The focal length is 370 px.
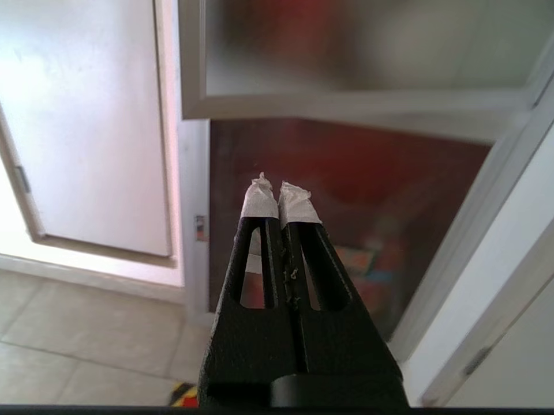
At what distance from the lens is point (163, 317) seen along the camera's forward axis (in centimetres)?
135.6

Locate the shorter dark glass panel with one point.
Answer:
[336, 191]

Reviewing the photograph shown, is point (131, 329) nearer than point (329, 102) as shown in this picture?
No

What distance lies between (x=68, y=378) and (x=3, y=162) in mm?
724

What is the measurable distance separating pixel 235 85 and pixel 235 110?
0.037m

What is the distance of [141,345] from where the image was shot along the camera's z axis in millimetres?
1255

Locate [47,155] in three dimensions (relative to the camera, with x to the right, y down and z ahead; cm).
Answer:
(-72.9, -16.4, 112.1)

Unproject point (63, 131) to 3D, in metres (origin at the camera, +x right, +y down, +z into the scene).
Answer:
(-0.641, -0.230, 1.065)

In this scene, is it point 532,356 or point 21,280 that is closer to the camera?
point 532,356

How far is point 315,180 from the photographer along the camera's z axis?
82.7 centimetres

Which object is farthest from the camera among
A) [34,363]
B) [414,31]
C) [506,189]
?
[34,363]

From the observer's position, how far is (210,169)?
840 mm

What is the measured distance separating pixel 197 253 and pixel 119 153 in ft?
1.311

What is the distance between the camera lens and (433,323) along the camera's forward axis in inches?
40.17

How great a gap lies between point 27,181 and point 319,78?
3.681 feet

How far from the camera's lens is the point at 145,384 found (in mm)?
1153

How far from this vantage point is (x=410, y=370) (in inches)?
44.21

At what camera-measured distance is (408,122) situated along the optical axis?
72.7cm
